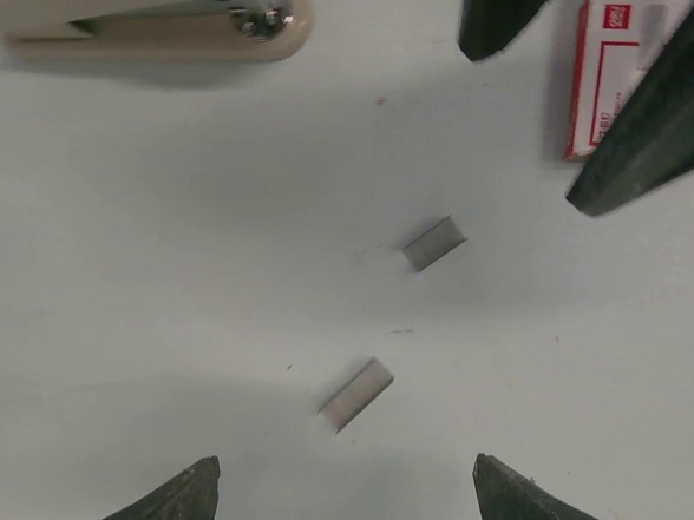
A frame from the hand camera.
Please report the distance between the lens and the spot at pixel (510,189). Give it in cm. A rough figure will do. About 20 cm.
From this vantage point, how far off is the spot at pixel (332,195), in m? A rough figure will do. About 0.21 m.
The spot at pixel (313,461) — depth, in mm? About 241 mm.
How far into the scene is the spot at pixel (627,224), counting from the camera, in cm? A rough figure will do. About 19 cm.
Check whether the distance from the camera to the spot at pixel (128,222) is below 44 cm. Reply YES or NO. YES.
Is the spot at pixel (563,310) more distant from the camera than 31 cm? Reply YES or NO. NO.
